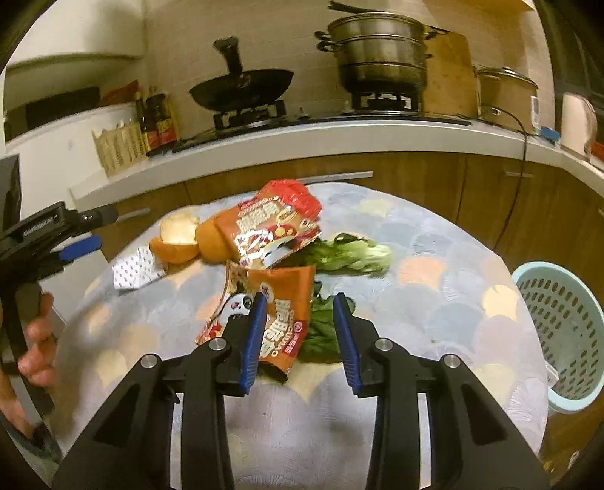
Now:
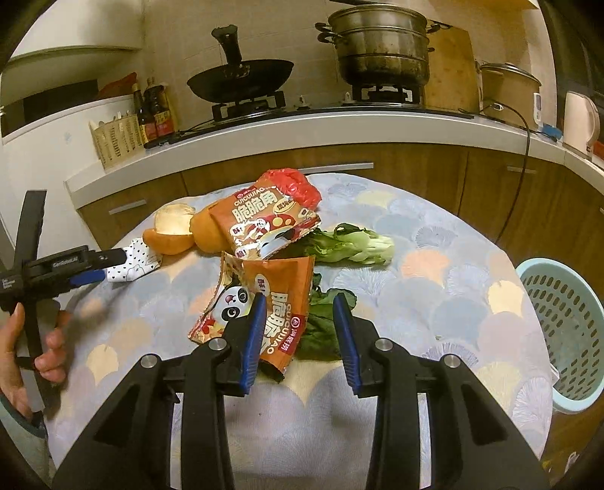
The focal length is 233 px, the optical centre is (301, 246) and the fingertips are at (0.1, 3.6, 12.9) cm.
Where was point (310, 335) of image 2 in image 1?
[312, 339]
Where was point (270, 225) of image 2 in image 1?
[273, 235]
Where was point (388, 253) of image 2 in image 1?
[385, 260]
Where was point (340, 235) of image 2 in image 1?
[339, 245]
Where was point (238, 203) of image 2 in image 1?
[242, 214]
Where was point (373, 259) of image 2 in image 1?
[372, 267]
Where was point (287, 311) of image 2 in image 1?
[290, 316]
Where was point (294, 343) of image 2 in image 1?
[296, 347]
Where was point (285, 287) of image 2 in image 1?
[288, 294]
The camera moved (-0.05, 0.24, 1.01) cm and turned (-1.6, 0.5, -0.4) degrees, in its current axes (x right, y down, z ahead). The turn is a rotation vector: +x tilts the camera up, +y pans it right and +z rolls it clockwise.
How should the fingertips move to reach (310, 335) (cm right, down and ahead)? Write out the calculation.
Match in image 1: (312, 339)
Lens distortion: small
Corrected for the turn = (312, 339) rotated by (1.6, -0.5, 0.4) degrees = (309, 332)
Shift in y = 332 - 335 = -3 px, too small to triangulate
Depth by eye ≈ 14.4 cm
Right of the camera ≈ 0.6 cm
Down from the camera ≈ 5.8 cm
Offset = (right, down, depth) - fingertips = (0.6, 5.8, 14.4) - (0.1, 3.6, 12.9) = (0.5, 2.2, 1.5) cm
Would closing now pinch that exact spot? no
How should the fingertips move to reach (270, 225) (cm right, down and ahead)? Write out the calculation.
Match in image 1: (273, 235)
Lens distortion: small
Corrected for the turn = (273, 235) rotated by (1.6, -0.5, 0.4) degrees = (271, 228)
Shift in y = 228 - 225 = 3 px, too small to triangulate
Depth by eye ≈ 22.4 cm
Right of the camera = (x - centre x) · depth / focal length = (270 - 301) · 22.4 / 233 = -3.0 cm
Down from the camera = (y - centre y) · depth / focal length = (225 - 246) · 22.4 / 233 = -2.0 cm
Offset = (right, down, depth) - fingertips = (-3.0, -2.0, 22.4) - (0.1, 3.6, 12.9) = (-3.1, -5.6, 9.5) cm
Would closing now pinch that exact spot? no
